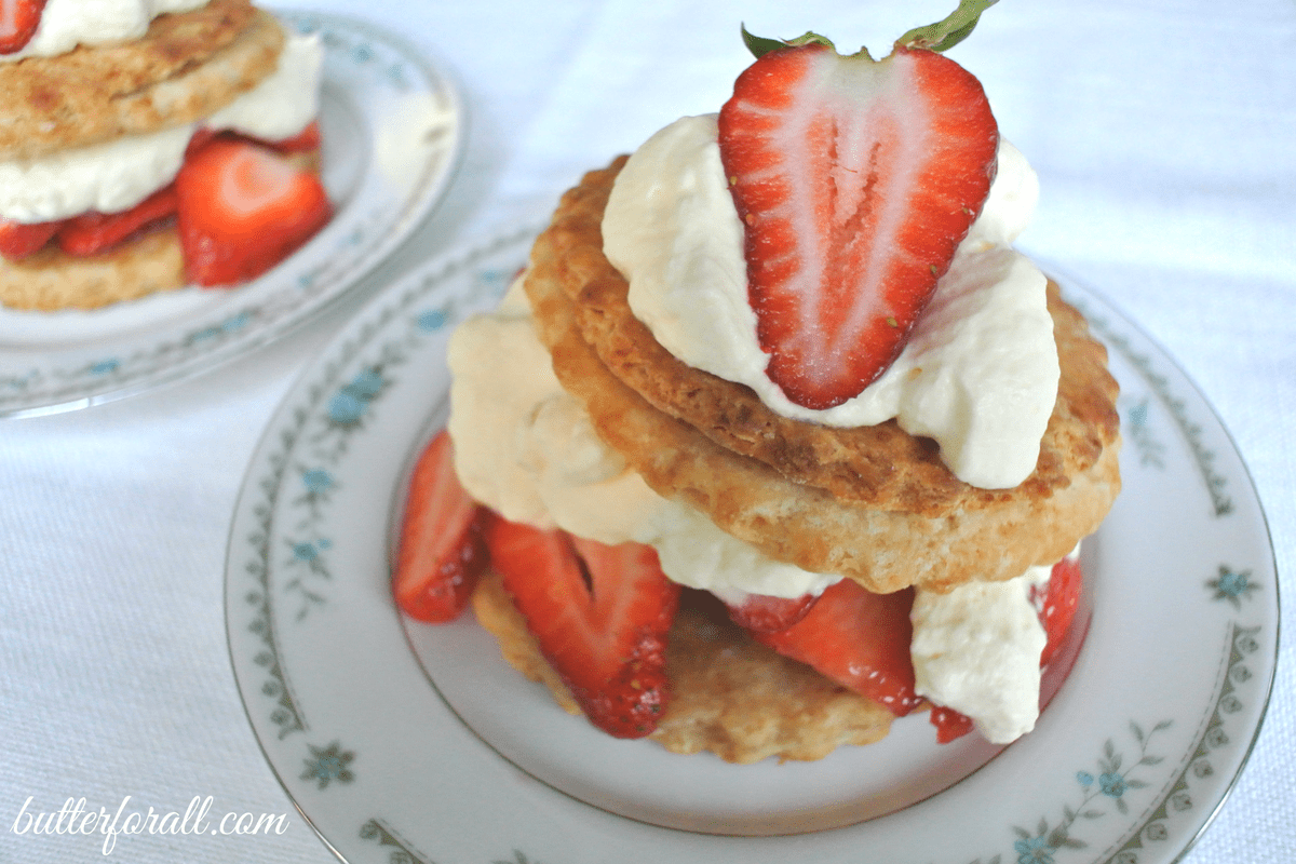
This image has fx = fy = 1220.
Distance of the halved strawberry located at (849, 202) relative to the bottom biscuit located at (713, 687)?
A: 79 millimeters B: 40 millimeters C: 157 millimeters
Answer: A
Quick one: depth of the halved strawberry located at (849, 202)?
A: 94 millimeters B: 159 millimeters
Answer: B
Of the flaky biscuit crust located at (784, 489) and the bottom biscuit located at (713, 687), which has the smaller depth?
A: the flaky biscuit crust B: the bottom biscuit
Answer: A
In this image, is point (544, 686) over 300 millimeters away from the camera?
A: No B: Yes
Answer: A
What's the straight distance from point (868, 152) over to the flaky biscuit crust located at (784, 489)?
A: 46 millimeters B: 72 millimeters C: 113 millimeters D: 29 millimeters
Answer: A
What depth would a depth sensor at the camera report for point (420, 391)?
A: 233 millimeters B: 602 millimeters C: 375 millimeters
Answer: A
